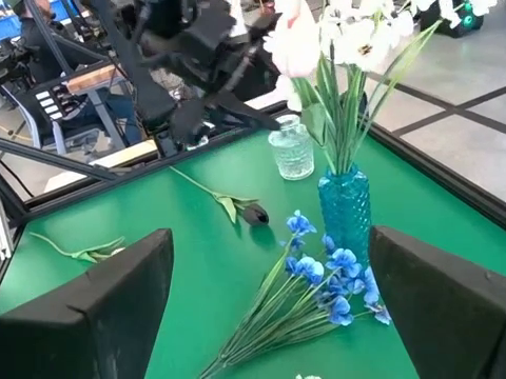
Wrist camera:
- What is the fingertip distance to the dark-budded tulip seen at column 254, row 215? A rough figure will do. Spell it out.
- Four hundred fourteen millimetres
